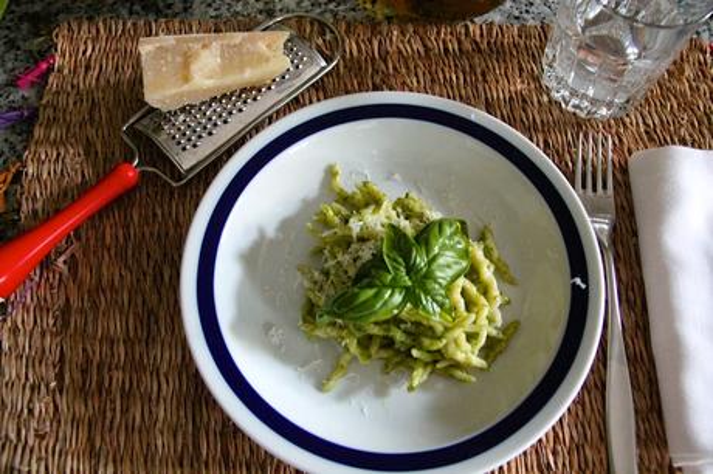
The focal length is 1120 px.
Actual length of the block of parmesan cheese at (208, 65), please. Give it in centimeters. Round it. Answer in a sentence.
The estimated length of the block of parmesan cheese at (208, 65) is 9 centimeters.
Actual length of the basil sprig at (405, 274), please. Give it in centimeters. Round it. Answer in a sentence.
The estimated length of the basil sprig at (405, 274) is 10 centimeters.
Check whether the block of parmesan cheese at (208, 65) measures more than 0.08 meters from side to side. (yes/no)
no
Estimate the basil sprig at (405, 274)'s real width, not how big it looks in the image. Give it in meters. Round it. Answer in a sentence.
For the basil sprig at (405, 274), the width is 0.06 meters.
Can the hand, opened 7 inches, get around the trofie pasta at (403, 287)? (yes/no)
yes
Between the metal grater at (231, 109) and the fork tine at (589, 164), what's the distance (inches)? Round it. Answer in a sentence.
The distance from the metal grater at (231, 109) to the fork tine at (589, 164) is 9 inches.
